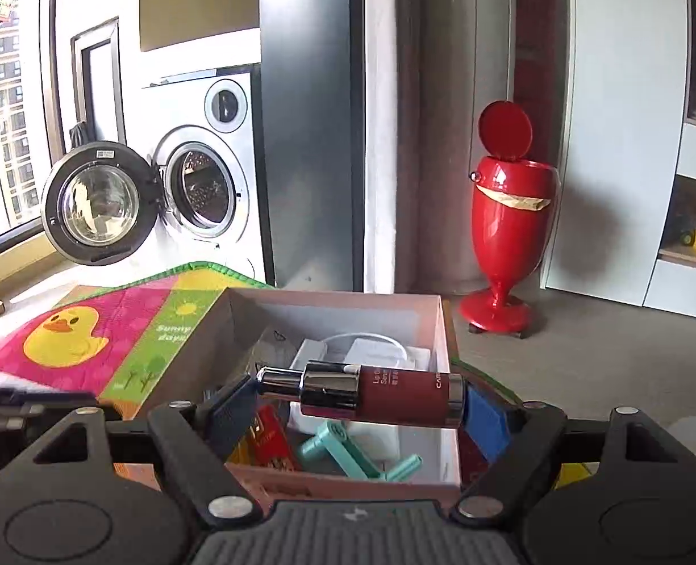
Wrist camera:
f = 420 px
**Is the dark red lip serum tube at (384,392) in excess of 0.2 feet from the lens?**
Yep.

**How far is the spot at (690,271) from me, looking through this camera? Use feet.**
~4 feet.

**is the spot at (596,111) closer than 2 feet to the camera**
Nope.

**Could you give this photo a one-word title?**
Gripped

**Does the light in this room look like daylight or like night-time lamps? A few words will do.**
Bright daylight

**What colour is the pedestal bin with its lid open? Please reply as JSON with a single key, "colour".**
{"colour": "red"}

